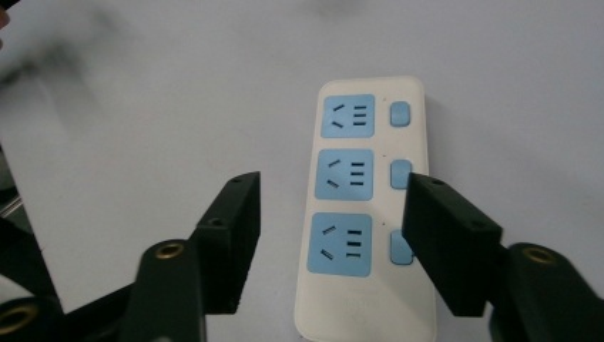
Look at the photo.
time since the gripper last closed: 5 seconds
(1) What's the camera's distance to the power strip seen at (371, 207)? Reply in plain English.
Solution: That's 17.5 cm.
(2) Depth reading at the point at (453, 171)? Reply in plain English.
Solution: Somewhere near 20.3 cm.
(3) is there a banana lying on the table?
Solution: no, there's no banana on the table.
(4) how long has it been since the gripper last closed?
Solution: 5 seconds
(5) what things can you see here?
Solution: there's a white and blue power strip on a pale table, with black gripper fingers at the edge of the view.
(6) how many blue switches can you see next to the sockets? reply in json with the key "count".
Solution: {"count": 3}
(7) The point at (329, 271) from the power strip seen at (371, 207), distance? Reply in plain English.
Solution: Estimated: 4.2 cm.
